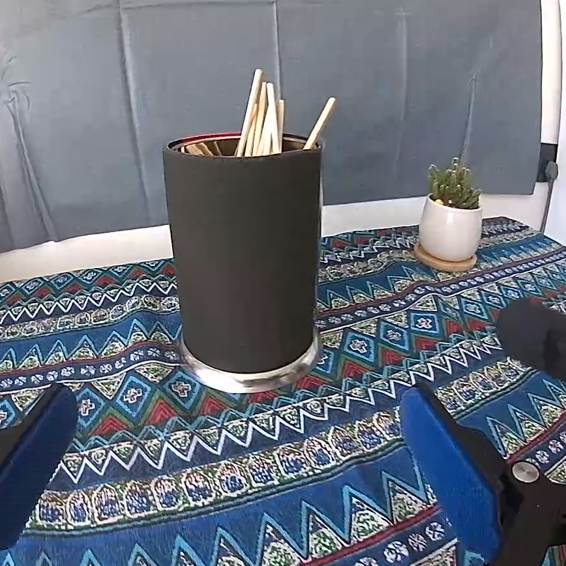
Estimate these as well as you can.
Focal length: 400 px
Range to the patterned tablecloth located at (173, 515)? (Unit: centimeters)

19.0 centimeters

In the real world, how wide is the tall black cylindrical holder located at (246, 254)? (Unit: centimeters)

9.7 centimeters

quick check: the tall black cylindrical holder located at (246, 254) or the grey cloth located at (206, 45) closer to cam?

the tall black cylindrical holder

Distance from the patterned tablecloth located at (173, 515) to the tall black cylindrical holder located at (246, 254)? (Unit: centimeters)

15.9 centimeters

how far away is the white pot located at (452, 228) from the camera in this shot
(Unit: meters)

0.410 meters

